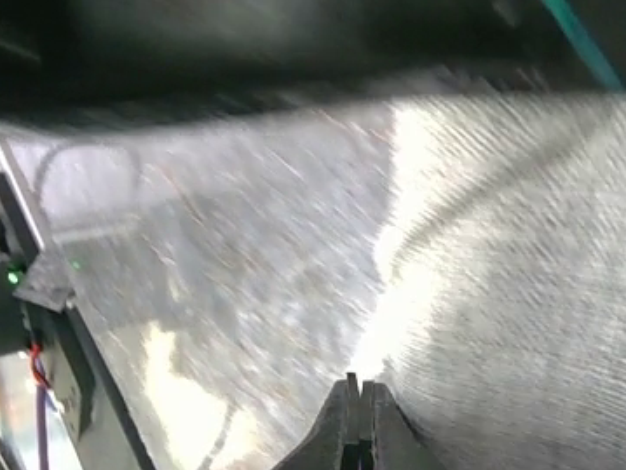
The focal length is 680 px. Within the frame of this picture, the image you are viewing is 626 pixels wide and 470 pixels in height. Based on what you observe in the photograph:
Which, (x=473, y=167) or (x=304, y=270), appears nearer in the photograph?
(x=473, y=167)

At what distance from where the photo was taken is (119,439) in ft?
1.244

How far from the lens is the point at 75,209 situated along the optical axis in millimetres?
361

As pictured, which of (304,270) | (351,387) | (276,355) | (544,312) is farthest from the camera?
(276,355)

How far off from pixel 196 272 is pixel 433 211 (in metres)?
0.134

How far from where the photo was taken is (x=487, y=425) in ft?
0.398

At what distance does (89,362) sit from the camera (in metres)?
0.402

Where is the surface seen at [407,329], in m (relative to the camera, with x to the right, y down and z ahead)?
(0.019, 0.019, 0.133)

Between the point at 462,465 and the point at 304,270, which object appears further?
the point at 304,270

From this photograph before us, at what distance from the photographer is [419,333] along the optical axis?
0.131 meters

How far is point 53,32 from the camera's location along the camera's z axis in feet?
0.250

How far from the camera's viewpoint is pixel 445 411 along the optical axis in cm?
12.9

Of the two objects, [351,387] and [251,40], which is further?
[351,387]

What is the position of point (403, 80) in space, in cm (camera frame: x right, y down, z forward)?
(1.1, -1.8, 8.1)

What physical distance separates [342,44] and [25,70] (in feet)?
0.111

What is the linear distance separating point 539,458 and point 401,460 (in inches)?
1.27

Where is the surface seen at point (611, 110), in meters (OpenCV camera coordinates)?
(0.043, -0.018, 0.097)

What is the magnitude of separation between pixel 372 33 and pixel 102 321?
315 millimetres

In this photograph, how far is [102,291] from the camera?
0.351 metres

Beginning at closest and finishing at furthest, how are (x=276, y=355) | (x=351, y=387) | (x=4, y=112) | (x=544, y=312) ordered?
1. (x=4, y=112)
2. (x=544, y=312)
3. (x=351, y=387)
4. (x=276, y=355)

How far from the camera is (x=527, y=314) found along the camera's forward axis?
0.113 meters

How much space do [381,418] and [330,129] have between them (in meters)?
0.070
